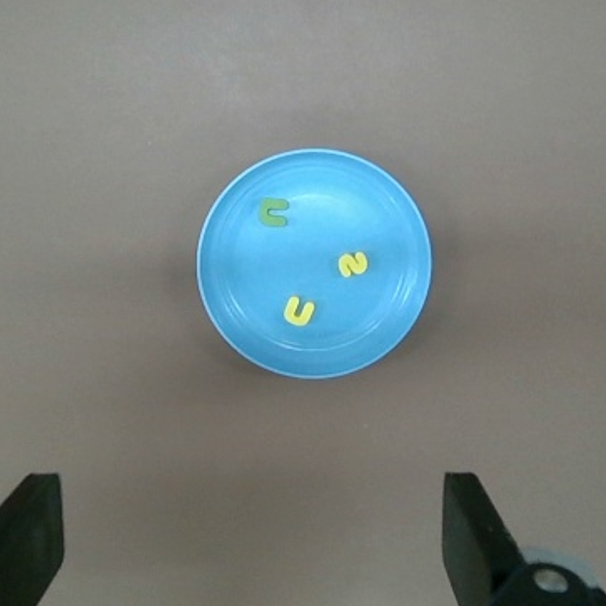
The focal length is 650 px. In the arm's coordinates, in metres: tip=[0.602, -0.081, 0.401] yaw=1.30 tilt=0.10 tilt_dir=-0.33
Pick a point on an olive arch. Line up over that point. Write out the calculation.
Olive arch: pixel (276, 214)
Spot straight below the gripper: (285, 227)
Offset right in the image ~ -0.008 m
Offset up in the image ~ 0.011 m
Image right, in the arm's axes = (cos(yaw), sin(yaw)) = (cos(1.30), sin(1.30)) = (0.267, 0.964)
Image up, in the arm's axes = (-sin(yaw), cos(yaw)) = (-0.964, 0.267)
Move = offset right * image right + offset up * image up = -0.008 * (0.267, 0.964) + 0.011 * (-0.964, 0.267) = (-0.013, -0.005) m
New position = tip + move = (0.602, -0.081) + (-0.013, -0.005) = (0.589, -0.086) m
Distance to move = sqrt((-0.013)**2 + (-0.005)**2) = 0.014 m
Lined up before moving (within 0.02 m)? 0.014 < 0.02, so yes
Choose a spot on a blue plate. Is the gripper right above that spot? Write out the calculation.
Blue plate: pixel (324, 194)
Spot straight below the gripper: (285, 227)
Offset right in the image ~ 0.034 m
Offset up in the image ~ 0.027 m
Image right, in the arm's axes = (cos(yaw), sin(yaw)) = (cos(1.30), sin(1.30)) = (0.267, 0.964)
Image up, in the arm's axes = (-sin(yaw), cos(yaw)) = (-0.964, 0.267)
Move = offset right * image right + offset up * image up = 0.034 * (0.267, 0.964) + 0.027 * (-0.964, 0.267) = (-0.017, 0.040) m
New position = tip + move = (0.602, -0.081) + (-0.017, 0.040) = (0.585, -0.041) m
Distance to move = sqrt((-0.017)**2 + 0.040**2) = 0.043 m
Lined up (within 0.02 m)? 0.043 >= 0.02, so no
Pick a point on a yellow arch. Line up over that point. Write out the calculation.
Yellow arch: pixel (297, 313)
Spot straight below the gripper: (285, 227)
Offset right in the image ~ 0.008 m
Offset up in the image ~ -0.075 m
Image right, in the arm's axes = (cos(yaw), sin(yaw)) = (cos(1.30), sin(1.30)) = (0.267, 0.964)
Image up, in the arm's axes = (-sin(yaw), cos(yaw)) = (-0.964, 0.267)
Move = offset right * image right + offset up * image up = 0.008 * (0.267, 0.964) + (-0.075) * (-0.964, 0.267) = (0.074, -0.012) m
New position = tip + move = (0.602, -0.081) + (0.074, -0.012) = (0.676, -0.093) m
Distance to move = sqrt(0.074**2 + (-0.012)**2) = 0.075 m
Lined up before moving (within 0.02 m)? 0.075 >= 0.02, so no
